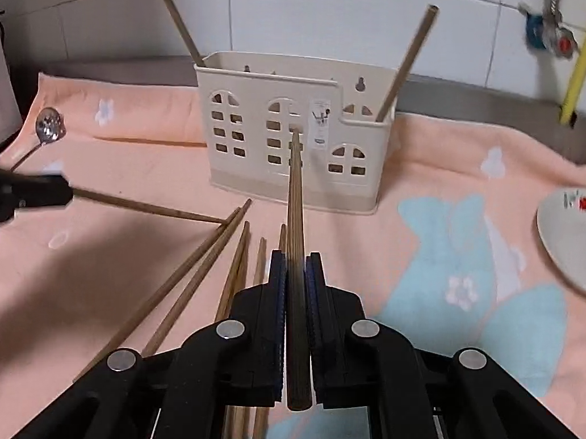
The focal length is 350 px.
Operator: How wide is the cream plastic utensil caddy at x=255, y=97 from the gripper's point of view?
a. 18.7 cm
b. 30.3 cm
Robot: a
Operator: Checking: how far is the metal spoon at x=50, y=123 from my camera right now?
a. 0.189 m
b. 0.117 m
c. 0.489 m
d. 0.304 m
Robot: c
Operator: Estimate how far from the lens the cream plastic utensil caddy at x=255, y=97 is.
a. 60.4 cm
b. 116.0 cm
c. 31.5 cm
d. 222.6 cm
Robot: c
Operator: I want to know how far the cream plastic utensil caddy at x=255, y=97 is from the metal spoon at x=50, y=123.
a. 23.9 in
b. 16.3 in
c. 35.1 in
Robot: b
